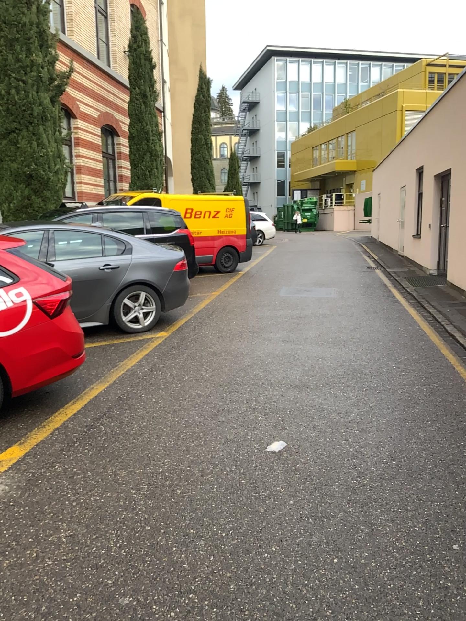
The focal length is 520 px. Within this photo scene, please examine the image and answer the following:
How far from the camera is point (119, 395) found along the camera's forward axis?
14.3ft

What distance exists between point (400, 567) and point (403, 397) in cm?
209

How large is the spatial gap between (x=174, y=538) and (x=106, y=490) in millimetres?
606

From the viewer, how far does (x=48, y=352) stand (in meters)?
3.82

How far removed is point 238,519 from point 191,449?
84 cm

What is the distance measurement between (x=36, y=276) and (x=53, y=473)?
4.88 feet

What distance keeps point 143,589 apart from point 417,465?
6.00ft

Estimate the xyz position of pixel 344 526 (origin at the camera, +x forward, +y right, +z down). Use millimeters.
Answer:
(2574, 560, 1107)

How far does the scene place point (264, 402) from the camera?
420 centimetres

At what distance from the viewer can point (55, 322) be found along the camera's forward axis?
3.88 m

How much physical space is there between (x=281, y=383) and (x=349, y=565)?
2.37 m

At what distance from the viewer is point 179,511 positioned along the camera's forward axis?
106 inches

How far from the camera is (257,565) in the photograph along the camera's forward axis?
90.3 inches

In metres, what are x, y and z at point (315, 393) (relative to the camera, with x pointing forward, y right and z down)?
(4.39, 0.71, 0.76)

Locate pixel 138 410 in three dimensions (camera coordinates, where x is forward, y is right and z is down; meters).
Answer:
(4.04, -0.73, 0.83)

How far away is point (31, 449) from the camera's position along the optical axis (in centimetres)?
336

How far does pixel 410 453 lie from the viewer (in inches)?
131

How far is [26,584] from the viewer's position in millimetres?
2180
